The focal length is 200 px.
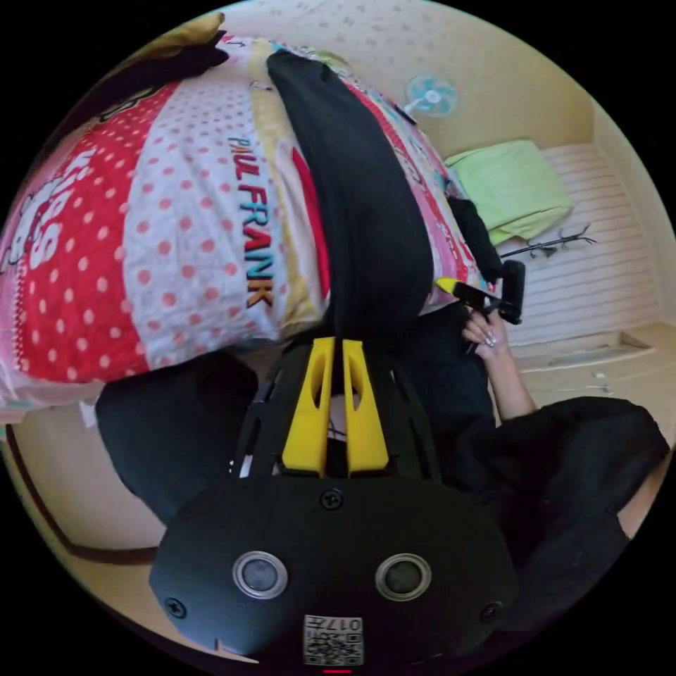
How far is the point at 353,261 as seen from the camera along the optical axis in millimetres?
189

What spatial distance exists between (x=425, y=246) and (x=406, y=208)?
64 mm

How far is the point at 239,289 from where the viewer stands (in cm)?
12.5

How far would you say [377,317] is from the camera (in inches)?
9.63

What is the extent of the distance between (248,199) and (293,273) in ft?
0.23

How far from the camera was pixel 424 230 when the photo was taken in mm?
264

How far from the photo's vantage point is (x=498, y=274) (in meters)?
0.66

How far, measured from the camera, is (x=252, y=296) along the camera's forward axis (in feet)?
0.44

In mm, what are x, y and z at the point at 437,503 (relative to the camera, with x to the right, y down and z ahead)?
(28, 46, 43)

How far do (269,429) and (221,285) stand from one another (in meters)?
0.10

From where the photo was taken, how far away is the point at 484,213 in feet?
4.54

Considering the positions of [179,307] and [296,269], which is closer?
[179,307]

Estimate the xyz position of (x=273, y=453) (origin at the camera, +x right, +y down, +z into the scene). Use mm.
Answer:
(-24, 38, 63)

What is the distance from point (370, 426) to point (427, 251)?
0.28 metres

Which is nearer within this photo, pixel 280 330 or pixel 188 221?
pixel 188 221

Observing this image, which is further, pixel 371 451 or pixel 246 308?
pixel 246 308

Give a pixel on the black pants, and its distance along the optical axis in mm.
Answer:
(358,211), 190 mm

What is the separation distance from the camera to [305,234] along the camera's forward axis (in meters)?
0.16
